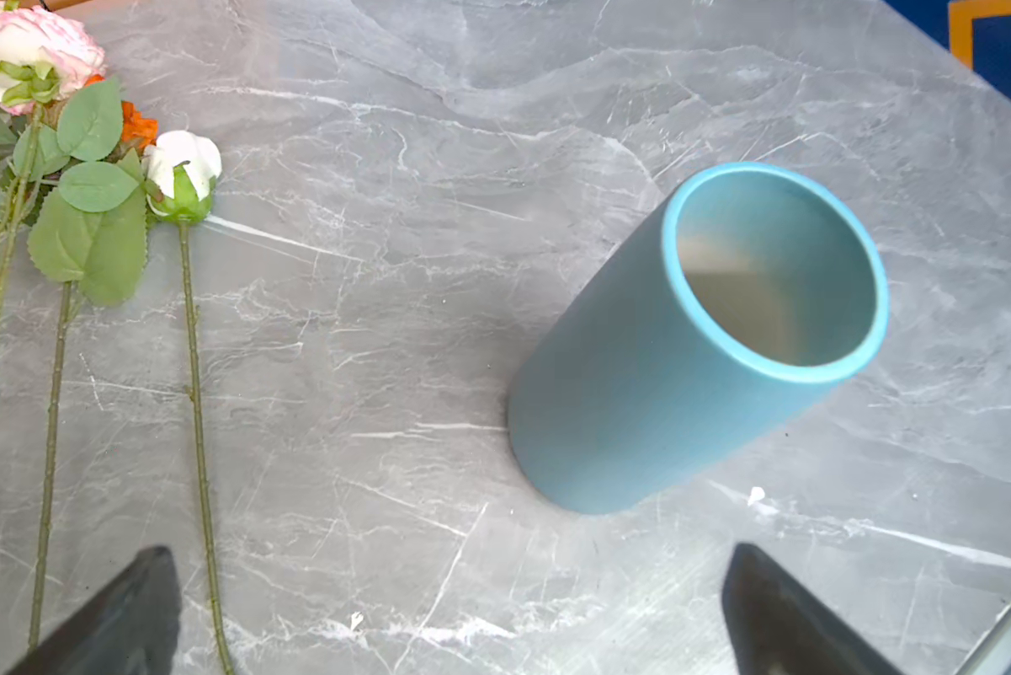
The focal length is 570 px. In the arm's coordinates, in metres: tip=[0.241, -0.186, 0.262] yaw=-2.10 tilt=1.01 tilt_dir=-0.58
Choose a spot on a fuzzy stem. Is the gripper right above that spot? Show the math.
Fuzzy stem: pixel (190, 308)
Spot straight below the gripper: (411, 609)
Error right in the picture ≈ -0.146 m
Error up in the picture ≈ 0.155 m
Picture right, in the arm's axes = (cos(yaw), sin(yaw)) = (cos(-2.10), sin(-2.10)) = (-0.505, -0.863)
Picture up, in the arm's axes = (-sin(yaw), cos(yaw)) = (0.863, -0.505)
Move = error right × picture right + error up × picture up = -0.146 × (-0.505, -0.863) + 0.155 × (0.863, -0.505) = (0.207, 0.048) m
Goal = tip + move = (0.241, -0.186) + (0.207, 0.048) = (0.448, -0.138) m
Distance to move = √(0.207² + 0.048²) = 0.212 m
Lined up (within 0.02 m)? 0.212 ≥ 0.02, so no
